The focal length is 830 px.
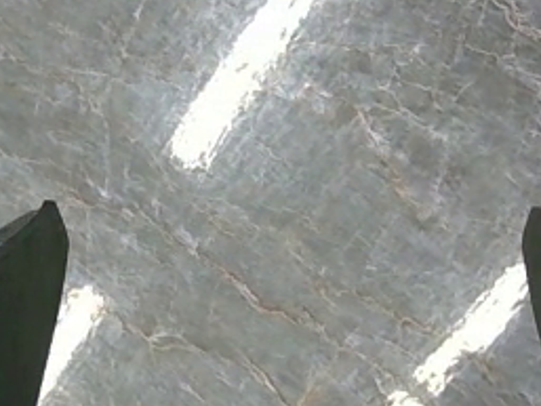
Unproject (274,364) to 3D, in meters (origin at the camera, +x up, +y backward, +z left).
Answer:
(-0.065, -0.341, -0.002)

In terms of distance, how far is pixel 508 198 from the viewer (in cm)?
28.6

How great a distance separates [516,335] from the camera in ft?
0.974

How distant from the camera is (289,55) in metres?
0.306

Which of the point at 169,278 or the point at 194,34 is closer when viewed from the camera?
the point at 194,34

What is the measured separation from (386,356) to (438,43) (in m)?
0.121

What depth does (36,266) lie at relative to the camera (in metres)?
0.138

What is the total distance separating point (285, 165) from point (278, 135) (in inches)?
0.46

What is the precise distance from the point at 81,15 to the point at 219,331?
5.63 inches

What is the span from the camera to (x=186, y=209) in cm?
34.1

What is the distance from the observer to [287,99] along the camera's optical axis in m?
0.311

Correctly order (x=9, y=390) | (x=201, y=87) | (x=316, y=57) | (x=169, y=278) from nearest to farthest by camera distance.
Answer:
(x=9, y=390), (x=316, y=57), (x=201, y=87), (x=169, y=278)

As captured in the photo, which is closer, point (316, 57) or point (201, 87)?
point (316, 57)

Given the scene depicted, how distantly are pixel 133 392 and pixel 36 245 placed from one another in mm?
248

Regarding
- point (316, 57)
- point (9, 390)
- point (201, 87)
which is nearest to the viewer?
point (9, 390)

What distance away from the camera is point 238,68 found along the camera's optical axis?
1.037 feet

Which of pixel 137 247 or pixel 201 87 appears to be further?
pixel 137 247

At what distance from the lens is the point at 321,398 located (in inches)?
13.21

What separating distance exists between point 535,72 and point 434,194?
0.185ft

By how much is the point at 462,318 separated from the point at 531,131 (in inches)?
2.91

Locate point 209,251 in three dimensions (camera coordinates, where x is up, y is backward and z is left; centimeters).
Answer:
(-1.9, -34.1, 2.5)

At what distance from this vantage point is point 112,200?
13.97 inches

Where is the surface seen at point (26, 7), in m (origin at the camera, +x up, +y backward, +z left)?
(0.084, -0.350, 0.104)
